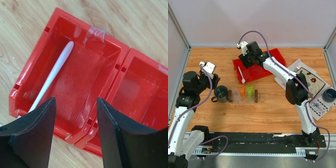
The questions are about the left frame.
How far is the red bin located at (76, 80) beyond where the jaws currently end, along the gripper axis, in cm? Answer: ~10.7 centimetres.
